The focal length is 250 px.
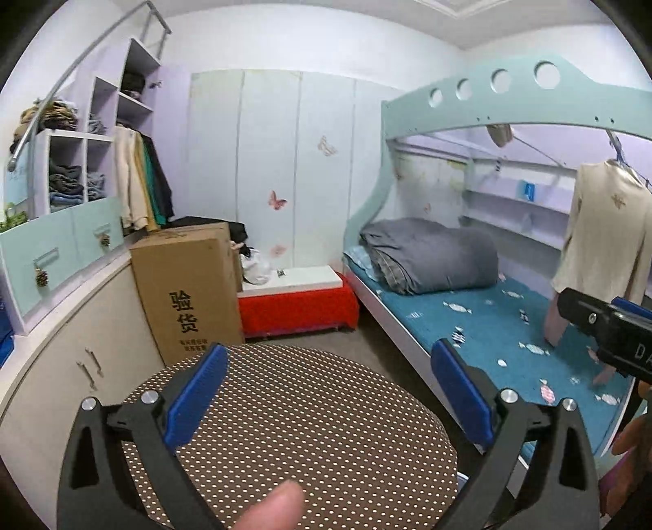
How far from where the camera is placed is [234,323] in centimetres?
113.0

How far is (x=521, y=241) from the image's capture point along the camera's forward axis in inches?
58.72

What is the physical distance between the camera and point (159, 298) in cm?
95.5

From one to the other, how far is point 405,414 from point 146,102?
6.562ft

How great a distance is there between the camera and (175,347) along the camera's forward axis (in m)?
1.064

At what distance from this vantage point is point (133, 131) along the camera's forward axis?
2.788 feet

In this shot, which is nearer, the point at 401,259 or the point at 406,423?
the point at 406,423

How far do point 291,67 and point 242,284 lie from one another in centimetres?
156.2

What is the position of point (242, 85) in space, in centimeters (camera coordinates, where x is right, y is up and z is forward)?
(-58.1, 126.4, 127.6)

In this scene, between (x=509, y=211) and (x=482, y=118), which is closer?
(x=482, y=118)

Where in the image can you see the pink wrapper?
(547,393)

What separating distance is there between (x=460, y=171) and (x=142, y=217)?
241.0cm

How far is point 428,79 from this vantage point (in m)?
1.547

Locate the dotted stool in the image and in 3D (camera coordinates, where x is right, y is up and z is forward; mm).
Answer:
[294,440], at (-51, -252, 312)

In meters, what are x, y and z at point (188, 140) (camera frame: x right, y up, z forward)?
(-0.932, 0.876, 1.310)

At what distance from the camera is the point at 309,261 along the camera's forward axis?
1.874 m

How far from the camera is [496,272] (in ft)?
4.792

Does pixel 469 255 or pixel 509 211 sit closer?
pixel 469 255

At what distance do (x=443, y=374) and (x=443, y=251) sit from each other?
1467mm
